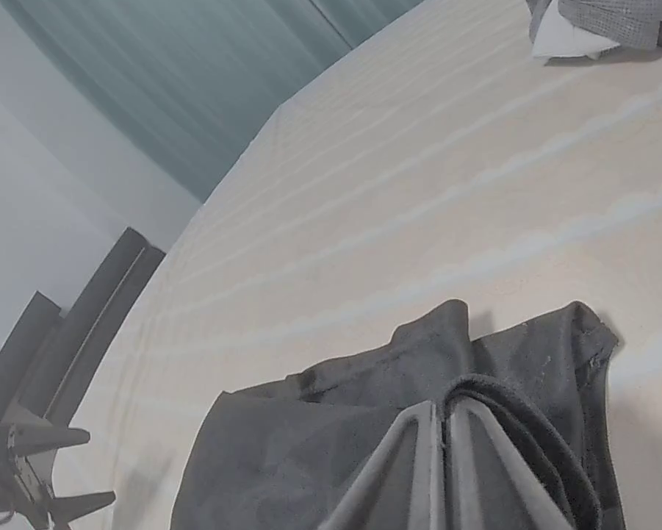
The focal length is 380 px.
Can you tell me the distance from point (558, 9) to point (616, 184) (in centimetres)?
17.0

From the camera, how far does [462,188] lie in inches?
10.19

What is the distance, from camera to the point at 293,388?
0.241 meters

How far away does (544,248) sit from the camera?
0.577 feet

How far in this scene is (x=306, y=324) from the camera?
0.313 meters

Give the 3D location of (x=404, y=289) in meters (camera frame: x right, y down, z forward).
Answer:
(0.047, 0.017, 0.244)

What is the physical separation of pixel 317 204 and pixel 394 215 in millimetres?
165

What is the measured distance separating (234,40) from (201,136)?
0.706 meters

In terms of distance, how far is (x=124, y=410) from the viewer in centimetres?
57.1

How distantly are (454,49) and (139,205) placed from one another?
2.390m

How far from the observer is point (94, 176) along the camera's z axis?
87.78 inches

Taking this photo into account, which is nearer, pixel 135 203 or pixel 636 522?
pixel 636 522

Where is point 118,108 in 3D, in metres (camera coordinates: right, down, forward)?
(-1.376, -0.911, 2.208)

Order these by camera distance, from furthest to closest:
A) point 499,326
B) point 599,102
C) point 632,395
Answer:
point 599,102 → point 499,326 → point 632,395

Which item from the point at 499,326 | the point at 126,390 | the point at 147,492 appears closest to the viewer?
the point at 499,326

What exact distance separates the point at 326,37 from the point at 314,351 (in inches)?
62.08

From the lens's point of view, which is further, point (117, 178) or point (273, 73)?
point (117, 178)

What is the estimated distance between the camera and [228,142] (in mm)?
2178

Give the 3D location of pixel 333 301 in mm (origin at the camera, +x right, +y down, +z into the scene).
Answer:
(2, 28, 302)

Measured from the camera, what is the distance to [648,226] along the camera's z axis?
133 mm

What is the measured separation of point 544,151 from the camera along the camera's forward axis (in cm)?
21.4

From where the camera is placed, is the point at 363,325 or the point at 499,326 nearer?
the point at 499,326

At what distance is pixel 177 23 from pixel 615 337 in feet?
6.925
